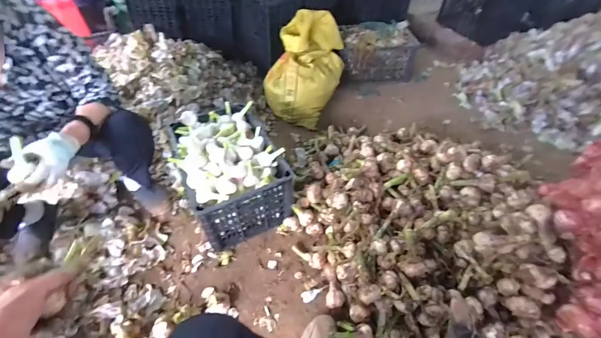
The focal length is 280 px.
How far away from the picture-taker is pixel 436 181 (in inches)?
35.66

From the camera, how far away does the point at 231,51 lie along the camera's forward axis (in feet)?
5.26

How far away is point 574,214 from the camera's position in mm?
717

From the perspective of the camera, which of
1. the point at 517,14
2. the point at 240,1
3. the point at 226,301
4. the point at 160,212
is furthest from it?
the point at 517,14

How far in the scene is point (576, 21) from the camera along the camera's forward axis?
135.0 centimetres

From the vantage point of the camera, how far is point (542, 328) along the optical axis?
2.363 feet

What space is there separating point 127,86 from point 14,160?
2.728ft

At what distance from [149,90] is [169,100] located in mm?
126

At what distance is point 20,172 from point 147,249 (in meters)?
0.42

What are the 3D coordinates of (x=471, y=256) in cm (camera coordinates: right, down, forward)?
(47.5, 24.1, 76.7)

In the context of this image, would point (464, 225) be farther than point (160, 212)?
No

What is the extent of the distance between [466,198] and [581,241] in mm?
271

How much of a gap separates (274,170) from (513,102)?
1422 mm

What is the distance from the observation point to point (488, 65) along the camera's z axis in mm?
1667

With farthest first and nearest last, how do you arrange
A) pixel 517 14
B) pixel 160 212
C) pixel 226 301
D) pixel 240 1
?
pixel 517 14 → pixel 240 1 → pixel 160 212 → pixel 226 301

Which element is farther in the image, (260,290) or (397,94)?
(397,94)

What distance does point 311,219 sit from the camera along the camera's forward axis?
94.2 centimetres

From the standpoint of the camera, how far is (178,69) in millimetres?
1270

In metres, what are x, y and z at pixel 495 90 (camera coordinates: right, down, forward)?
(1.117, -0.451, 1.585)

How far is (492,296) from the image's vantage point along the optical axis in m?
0.75

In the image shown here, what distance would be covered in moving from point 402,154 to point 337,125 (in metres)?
0.49

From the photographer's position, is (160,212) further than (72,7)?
No

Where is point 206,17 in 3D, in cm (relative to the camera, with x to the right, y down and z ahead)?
(-50.1, -80.5, 146.8)
